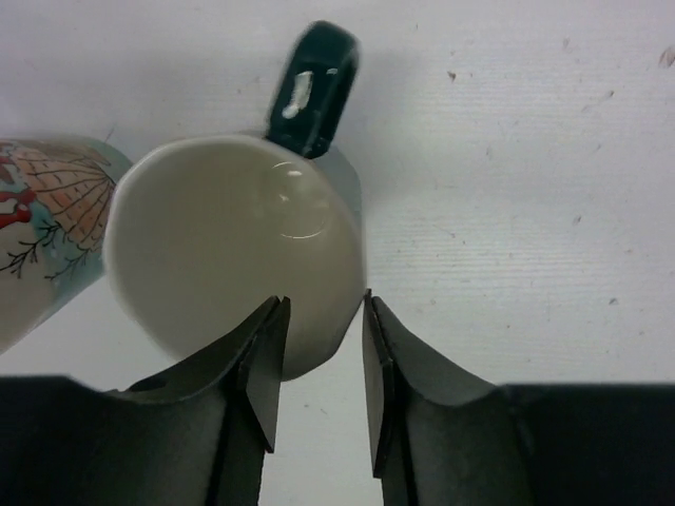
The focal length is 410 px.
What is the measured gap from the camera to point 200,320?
0.503ft

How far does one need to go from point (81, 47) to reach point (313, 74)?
14.2 centimetres

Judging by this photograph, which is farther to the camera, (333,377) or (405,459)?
(333,377)

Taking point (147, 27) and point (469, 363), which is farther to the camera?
point (469, 363)

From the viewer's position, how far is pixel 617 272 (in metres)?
0.226

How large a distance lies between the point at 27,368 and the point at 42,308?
7.34 inches

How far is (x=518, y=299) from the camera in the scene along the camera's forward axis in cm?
23.8

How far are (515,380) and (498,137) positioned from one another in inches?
5.91

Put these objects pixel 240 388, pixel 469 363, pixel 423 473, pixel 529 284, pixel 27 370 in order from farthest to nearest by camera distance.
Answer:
pixel 27 370, pixel 469 363, pixel 529 284, pixel 240 388, pixel 423 473

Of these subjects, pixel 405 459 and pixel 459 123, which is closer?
pixel 405 459

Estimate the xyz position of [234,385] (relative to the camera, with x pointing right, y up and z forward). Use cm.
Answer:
(-2.2, -2.5, 8.1)

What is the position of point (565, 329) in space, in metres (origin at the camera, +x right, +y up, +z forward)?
(0.131, -0.043, 0.242)

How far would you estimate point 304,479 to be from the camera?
308 millimetres

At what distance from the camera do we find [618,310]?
0.234 meters

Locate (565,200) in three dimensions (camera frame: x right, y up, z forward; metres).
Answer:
(0.117, 0.029, 0.215)

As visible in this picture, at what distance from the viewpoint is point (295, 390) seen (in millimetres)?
279

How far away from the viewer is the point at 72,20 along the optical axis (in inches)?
8.29

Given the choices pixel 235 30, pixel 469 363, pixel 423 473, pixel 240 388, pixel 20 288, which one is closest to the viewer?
pixel 423 473

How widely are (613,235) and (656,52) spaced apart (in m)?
0.089

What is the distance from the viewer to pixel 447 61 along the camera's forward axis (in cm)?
19.9

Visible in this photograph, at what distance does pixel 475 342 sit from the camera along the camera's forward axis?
251 mm

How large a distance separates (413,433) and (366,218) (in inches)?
6.79

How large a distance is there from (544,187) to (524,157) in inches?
0.76
